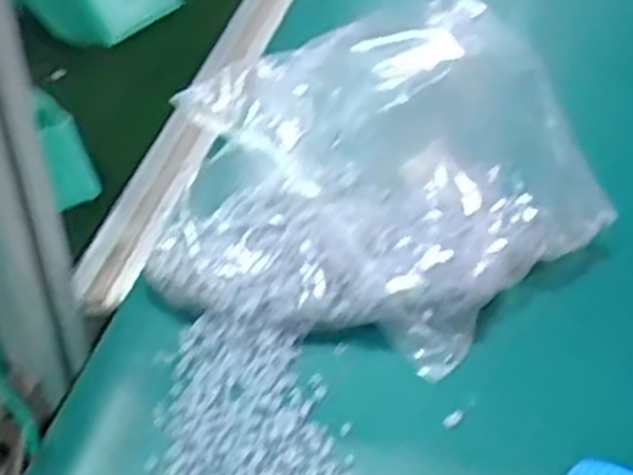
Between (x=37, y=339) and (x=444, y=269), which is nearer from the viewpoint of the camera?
(x=37, y=339)

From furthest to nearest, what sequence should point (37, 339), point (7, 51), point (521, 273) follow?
point (521, 273), point (37, 339), point (7, 51)

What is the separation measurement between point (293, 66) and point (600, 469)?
0.280 m

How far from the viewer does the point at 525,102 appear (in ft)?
1.593

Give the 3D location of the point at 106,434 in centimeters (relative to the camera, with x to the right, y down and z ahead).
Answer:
(-9.6, 9.0, 41.4)

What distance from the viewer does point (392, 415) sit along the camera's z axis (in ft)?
1.426

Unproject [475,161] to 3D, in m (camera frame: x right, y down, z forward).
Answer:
(0.090, -0.043, 0.513)

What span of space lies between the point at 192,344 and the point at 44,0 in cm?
33.7

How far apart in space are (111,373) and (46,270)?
0.076m

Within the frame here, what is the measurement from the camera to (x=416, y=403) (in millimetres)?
443

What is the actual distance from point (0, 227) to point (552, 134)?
0.954 feet

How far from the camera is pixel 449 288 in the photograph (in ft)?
1.541

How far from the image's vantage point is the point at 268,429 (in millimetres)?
424

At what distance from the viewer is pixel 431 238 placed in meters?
0.480

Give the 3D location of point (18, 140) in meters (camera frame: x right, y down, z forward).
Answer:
(-0.112, -0.036, 0.340)

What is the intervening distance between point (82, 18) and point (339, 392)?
36.0cm

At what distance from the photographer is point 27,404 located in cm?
39.8

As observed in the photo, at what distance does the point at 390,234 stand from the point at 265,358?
0.093 meters

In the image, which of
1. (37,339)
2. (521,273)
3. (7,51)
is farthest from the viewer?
(521,273)

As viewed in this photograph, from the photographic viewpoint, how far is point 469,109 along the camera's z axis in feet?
1.630

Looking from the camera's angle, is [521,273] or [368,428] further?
[521,273]

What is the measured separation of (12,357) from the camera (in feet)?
1.286
